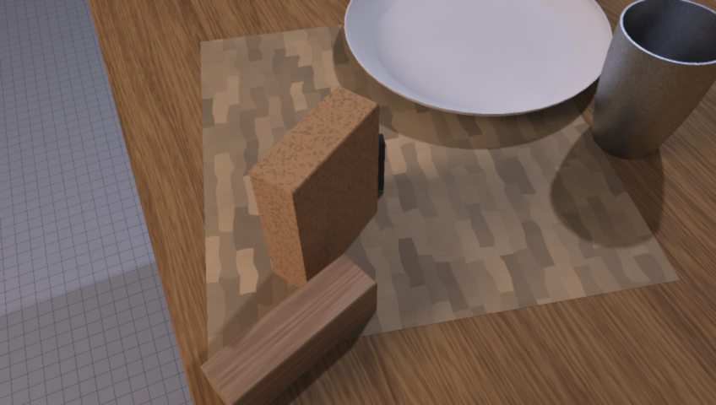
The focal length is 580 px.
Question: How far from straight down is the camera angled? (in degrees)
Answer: 38

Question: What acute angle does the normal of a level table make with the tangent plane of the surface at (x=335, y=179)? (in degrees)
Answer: 0

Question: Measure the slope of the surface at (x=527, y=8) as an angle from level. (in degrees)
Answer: 0

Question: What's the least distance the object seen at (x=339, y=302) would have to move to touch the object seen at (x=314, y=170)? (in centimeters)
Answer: 1

